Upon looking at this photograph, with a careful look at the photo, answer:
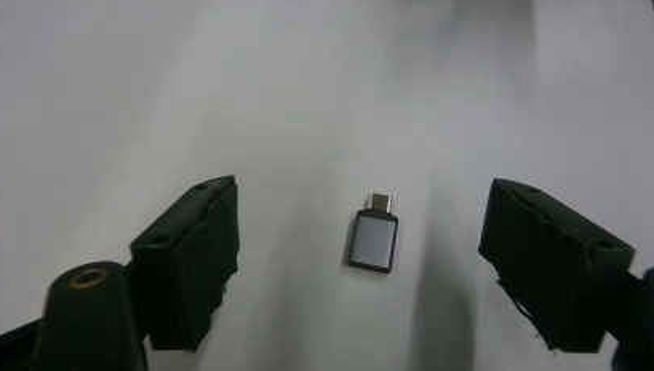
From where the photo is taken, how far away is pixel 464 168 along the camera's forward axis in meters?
0.133

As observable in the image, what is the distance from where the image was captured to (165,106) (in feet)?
0.496

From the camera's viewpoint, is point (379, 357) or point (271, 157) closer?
point (379, 357)

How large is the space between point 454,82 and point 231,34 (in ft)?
0.359

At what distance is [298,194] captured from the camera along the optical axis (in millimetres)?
130

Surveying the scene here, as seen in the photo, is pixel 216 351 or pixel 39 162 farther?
pixel 39 162

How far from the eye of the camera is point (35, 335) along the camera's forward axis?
60 millimetres

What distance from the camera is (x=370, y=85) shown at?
0.505 ft

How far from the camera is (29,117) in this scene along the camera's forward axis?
15.0 centimetres

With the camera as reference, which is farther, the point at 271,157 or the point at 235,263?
the point at 271,157

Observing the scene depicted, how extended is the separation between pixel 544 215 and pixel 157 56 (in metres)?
0.171

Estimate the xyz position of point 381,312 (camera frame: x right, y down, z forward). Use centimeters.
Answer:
(1.7, 4.1, 11.0)

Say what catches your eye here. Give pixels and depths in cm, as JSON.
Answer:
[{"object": "small grey adapter", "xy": [373, 240], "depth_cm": 11.4}]

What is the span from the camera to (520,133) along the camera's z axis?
140mm

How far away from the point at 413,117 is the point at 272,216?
0.071 metres

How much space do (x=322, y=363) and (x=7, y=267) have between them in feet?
0.370

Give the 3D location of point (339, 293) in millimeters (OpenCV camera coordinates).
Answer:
(4, 35, 113)

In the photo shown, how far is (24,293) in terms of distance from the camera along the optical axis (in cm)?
11.5
